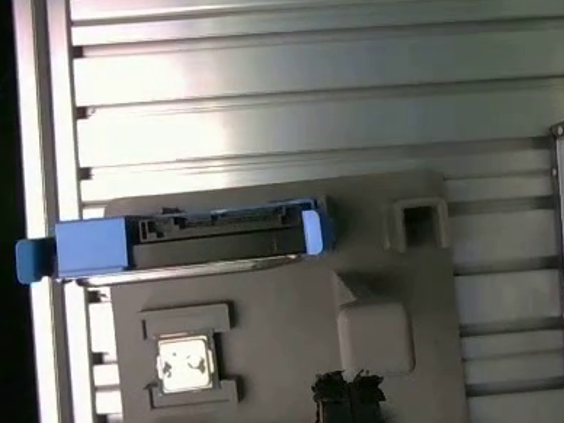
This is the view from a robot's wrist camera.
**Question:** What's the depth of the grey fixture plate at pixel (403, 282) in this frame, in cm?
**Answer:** Somewhere near 37 cm.

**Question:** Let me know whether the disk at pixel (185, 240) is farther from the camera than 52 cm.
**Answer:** no

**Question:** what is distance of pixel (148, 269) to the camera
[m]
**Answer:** 0.22 m, roughly.

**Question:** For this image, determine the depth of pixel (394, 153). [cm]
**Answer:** I'd estimate 37 cm.

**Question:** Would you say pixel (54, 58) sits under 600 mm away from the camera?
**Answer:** yes

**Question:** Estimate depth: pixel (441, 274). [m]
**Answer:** Around 0.37 m.

